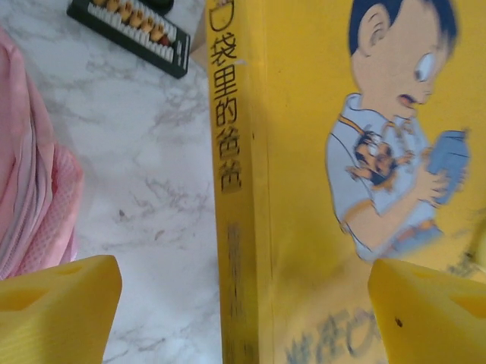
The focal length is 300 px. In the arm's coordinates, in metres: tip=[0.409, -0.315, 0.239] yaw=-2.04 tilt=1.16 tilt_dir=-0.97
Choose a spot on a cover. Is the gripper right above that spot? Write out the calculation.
Cover: pixel (348, 109)
Going straight down, the gripper lands at: (245, 273)
Offset right in the image: about -0.002 m
Offset up in the image: about 0.043 m
Image right, in the arm's axes = (cos(yaw), sin(yaw)) = (cos(-2.04), sin(-2.04)) = (-0.452, -0.892)
Image up, in the arm's axes = (-sin(yaw), cos(yaw)) = (0.892, -0.452)
Move = offset right * image right + offset up * image up = -0.002 * (-0.452, -0.892) + 0.043 * (0.892, -0.452) = (0.039, -0.018) m
Target = tip + move = (0.409, -0.315) + (0.039, -0.018) = (0.448, -0.333) m
Length of the move = sqrt(0.039^2 + (-0.018)^2) = 0.043 m
Lined up (within 0.02 m)? 0.043 >= 0.02, so no
